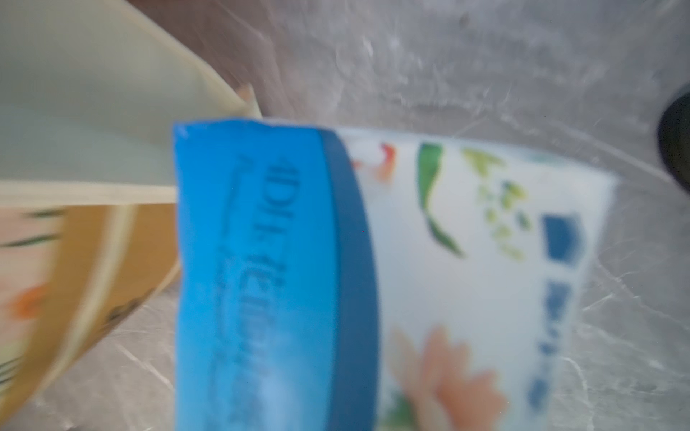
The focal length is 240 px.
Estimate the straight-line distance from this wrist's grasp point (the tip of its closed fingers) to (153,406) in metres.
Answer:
0.296

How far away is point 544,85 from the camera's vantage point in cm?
25.9

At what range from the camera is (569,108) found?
252 mm

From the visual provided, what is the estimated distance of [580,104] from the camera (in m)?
0.251

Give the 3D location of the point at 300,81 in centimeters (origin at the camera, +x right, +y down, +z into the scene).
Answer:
(-4.7, -14.9, 29.7)

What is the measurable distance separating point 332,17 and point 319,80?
0.082m

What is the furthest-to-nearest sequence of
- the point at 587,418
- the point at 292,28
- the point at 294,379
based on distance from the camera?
the point at 292,28 > the point at 587,418 > the point at 294,379

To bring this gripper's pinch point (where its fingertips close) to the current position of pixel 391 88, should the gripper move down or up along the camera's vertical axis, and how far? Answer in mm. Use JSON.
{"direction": "up", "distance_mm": 183}

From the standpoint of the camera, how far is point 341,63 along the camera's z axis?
11.57 inches

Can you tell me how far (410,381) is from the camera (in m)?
0.053

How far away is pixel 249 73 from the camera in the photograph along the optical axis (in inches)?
12.13

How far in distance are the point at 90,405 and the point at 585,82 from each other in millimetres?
630

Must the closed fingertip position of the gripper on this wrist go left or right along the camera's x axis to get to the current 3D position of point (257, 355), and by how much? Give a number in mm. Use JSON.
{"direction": "left", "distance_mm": 16}

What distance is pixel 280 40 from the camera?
310 millimetres

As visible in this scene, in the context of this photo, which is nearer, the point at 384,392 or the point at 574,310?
the point at 384,392

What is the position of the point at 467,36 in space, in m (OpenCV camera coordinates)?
(0.149, -0.188, 0.278)

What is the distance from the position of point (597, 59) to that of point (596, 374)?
0.961 feet

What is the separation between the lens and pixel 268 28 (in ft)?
1.034

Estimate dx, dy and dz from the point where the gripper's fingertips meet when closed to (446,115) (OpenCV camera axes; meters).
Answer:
(0.119, -0.149, 0.172)

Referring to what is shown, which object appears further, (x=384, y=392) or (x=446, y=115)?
(x=446, y=115)

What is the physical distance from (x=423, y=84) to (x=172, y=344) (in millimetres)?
393

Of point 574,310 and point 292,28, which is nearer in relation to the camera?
point 574,310

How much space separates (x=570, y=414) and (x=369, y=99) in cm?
34.2

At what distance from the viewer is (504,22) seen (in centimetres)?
27.5

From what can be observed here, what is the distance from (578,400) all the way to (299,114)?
1.244 feet

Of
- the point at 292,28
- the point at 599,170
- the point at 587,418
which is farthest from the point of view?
the point at 292,28

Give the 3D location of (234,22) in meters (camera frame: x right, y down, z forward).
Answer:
(-0.139, -0.237, 0.323)
